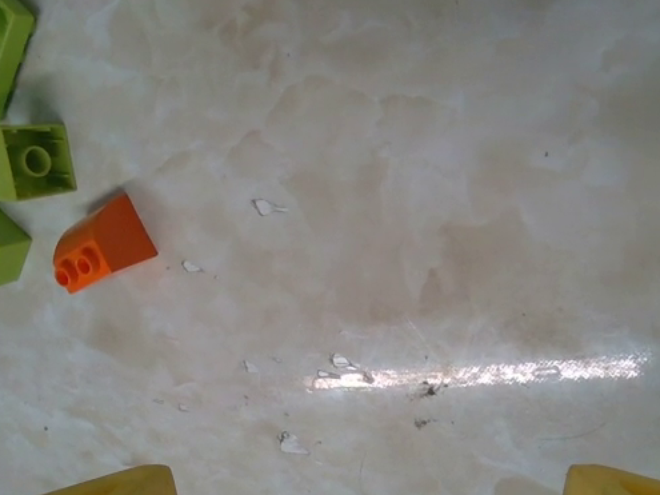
> What's the grasp width for the orange lego at [110, 240]?
A) 93 millimetres B) 62 millimetres C) 42 millimetres
C
> Where along the depth axis is the orange lego at [110, 240], counting from the camera?
A) 331 millimetres B) 155 millimetres C) 227 millimetres D) 107 millimetres
C
